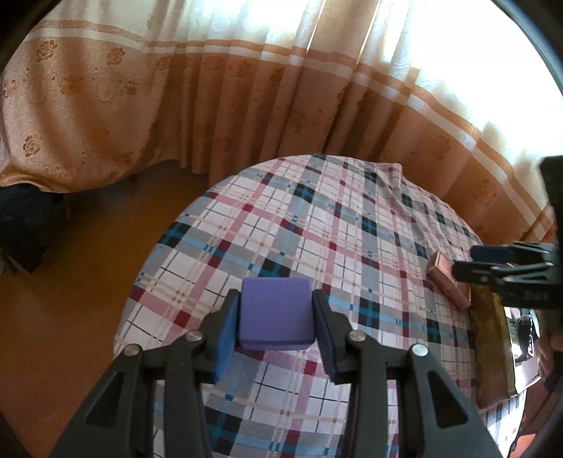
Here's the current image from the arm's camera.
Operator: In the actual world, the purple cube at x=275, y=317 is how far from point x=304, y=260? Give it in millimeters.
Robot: ~70 mm.
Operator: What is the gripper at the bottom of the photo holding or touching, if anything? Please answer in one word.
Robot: Block
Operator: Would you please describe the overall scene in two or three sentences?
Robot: A black gripper reaches in from the bottom of the photo, with a small purple block between its fingers, above a table covered with a plaid cloth. At the right, another dark gripper-like device is near a reddish-brown block, and part of a person's hand is visible at the edge. Behind the table are a brown floor and patterned curtains with bright light coming through them.
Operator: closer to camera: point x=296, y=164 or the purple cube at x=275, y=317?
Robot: The purple cube at x=275, y=317.
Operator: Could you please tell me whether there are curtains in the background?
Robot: Yes, there are curtains.
